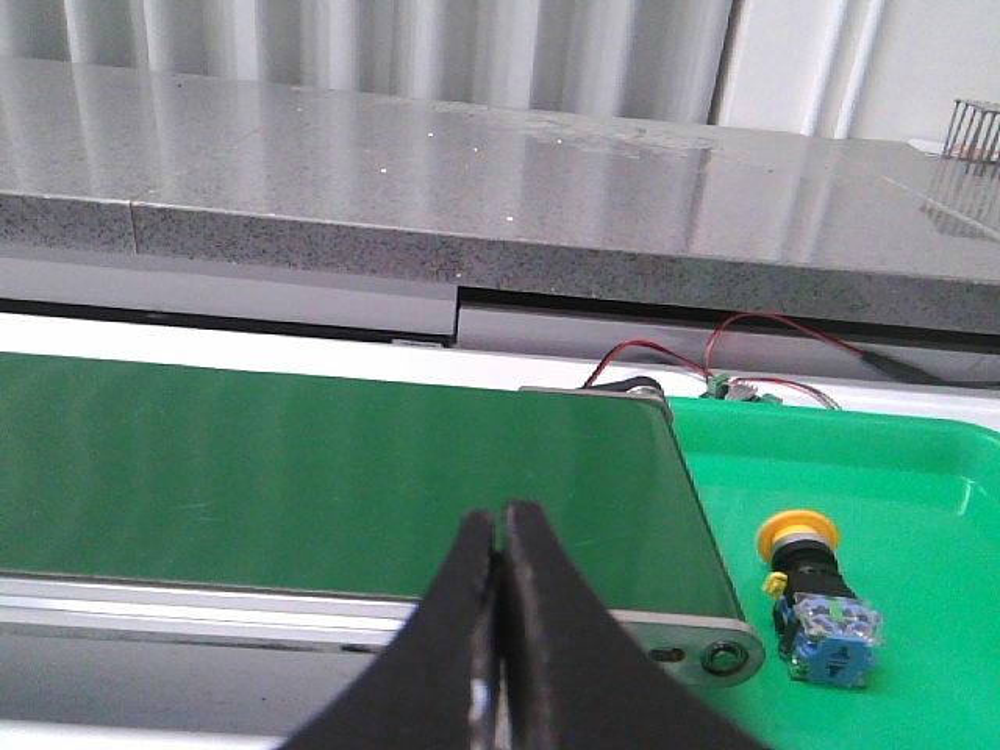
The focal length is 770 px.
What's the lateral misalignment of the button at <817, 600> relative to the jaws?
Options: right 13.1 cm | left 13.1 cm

right 13.1 cm

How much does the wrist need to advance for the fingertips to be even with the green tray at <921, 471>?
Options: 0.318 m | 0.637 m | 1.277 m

0.318 m

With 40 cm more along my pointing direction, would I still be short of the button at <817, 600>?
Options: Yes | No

No

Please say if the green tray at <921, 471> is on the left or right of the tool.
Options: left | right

right

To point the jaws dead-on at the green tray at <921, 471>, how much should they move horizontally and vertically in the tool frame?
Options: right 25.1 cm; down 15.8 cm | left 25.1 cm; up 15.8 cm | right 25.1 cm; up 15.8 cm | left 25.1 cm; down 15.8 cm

right 25.1 cm; down 15.8 cm

